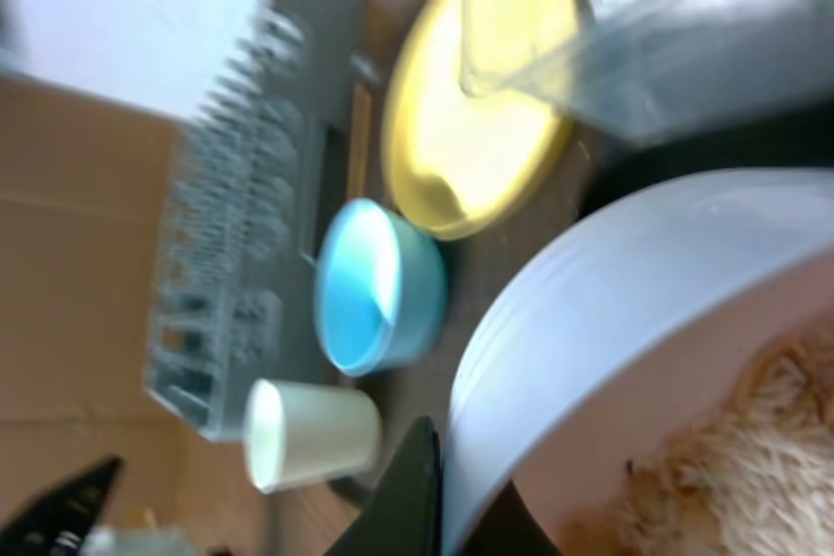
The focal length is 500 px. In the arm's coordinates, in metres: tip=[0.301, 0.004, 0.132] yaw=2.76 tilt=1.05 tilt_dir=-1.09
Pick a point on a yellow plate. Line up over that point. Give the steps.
Yellow plate: at (470, 147)
Spot straight below the gripper: (753, 415)
Gap right in the picture ≈ -0.160 m
Gap up in the picture ≈ 0.159 m
Picture right, in the arm's axes = (cos(yaw), sin(yaw)) = (cos(2.76), sin(2.76)) = (-0.928, 0.372)
Picture up, in the arm's axes = (-sin(yaw), cos(yaw)) = (-0.372, -0.928)
Move = gap right × picture right + gap up × picture up = -0.160 × (-0.928, 0.372) + 0.159 × (-0.372, -0.928) = (0.089, -0.207) m
New position = tip + move = (0.301, 0.004) + (0.089, -0.207) = (0.390, -0.203) m
Distance to move = √(0.089² + (-0.207)²) = 0.225 m
Lined up already (within 0.02 m)? 0.225 ≥ 0.02, so no
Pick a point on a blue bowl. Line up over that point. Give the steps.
Blue bowl: at (405, 303)
Spot straight below the gripper: (753, 415)
Gap right in the picture ≈ -0.180 m
Gap up in the picture ≈ 0.055 m
Picture right, in the arm's axes = (cos(yaw), sin(yaw)) = (cos(2.76), sin(2.76)) = (-0.928, 0.372)
Picture up, in the arm's axes = (-sin(yaw), cos(yaw)) = (-0.372, -0.928)
Move = gap right × picture right + gap up × picture up = -0.180 × (-0.928, 0.372) + 0.055 × (-0.372, -0.928) = (0.147, -0.118) m
New position = tip + move = (0.301, 0.004) + (0.147, -0.118) = (0.448, -0.114) m
Distance to move = √(0.147² + (-0.118)²) = 0.189 m
Lined up already (within 0.02 m)? 0.189 ≥ 0.02, so no
